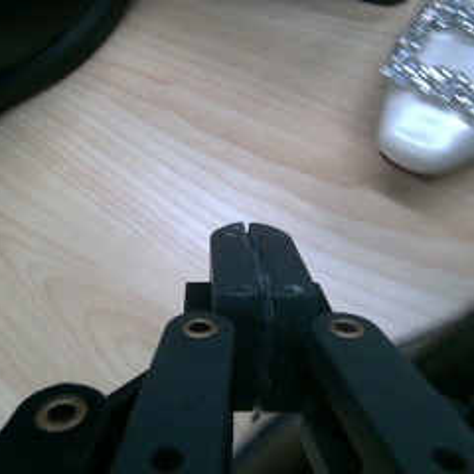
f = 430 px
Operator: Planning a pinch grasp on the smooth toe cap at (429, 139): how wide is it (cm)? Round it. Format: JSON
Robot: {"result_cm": 3}
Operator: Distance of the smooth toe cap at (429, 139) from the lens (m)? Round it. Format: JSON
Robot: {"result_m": 0.17}
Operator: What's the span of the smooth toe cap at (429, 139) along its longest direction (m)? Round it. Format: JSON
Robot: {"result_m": 0.04}
